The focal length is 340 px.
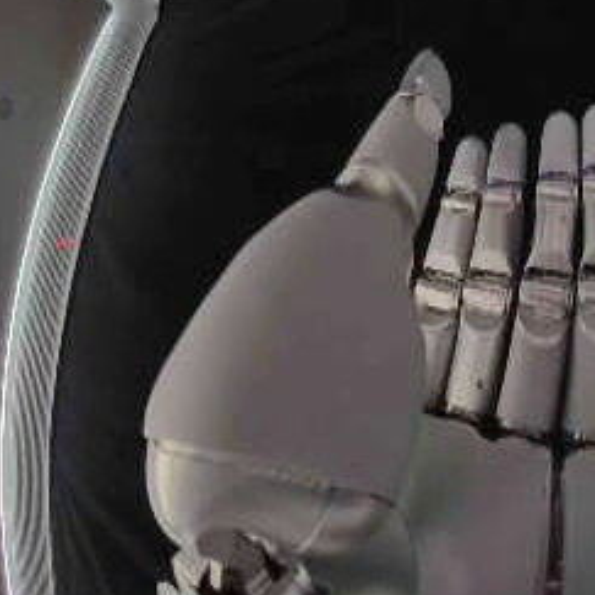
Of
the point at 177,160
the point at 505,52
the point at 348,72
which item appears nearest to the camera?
the point at 505,52

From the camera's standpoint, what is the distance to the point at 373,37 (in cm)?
69.0

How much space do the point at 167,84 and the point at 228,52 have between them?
325 millimetres

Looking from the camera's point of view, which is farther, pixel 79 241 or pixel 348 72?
pixel 79 241

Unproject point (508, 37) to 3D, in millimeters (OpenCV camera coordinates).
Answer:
(429, -430, 508)

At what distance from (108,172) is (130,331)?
2.000 feet

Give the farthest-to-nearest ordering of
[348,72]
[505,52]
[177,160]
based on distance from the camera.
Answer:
[177,160] > [348,72] > [505,52]

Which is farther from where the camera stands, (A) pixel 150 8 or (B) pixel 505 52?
(A) pixel 150 8

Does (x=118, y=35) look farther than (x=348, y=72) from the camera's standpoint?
Yes

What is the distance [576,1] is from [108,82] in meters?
1.729

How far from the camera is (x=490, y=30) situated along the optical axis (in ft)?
1.738

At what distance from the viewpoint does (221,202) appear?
874mm

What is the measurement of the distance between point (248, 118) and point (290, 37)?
226mm

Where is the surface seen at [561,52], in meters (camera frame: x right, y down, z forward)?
(0.520, -0.383, 0.443)

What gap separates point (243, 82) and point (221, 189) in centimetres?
27.7

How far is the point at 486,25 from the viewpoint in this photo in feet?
1.760

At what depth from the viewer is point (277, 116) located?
0.812m

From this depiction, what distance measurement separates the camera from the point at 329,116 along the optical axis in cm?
72.6

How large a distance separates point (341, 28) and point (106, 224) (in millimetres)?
1036

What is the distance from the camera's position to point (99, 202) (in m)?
1.285

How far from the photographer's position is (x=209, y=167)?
3.028 feet

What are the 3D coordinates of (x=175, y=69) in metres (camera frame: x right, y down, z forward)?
(-0.506, -0.669, 1.139)

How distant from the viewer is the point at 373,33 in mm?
691
